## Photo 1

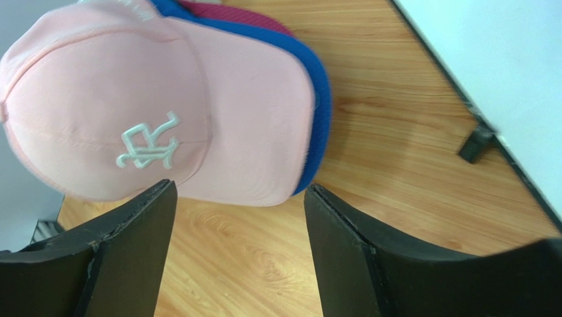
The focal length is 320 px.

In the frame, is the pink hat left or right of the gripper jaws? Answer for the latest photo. Left
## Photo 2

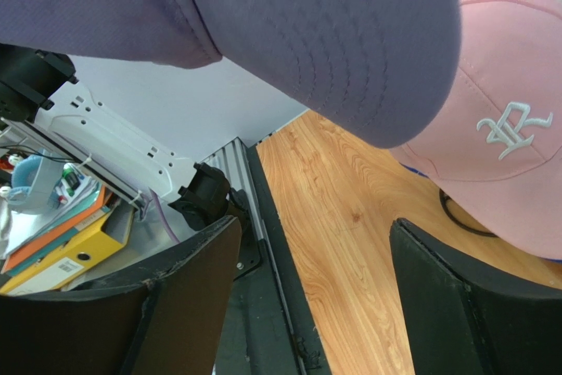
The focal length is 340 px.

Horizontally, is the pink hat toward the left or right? Right
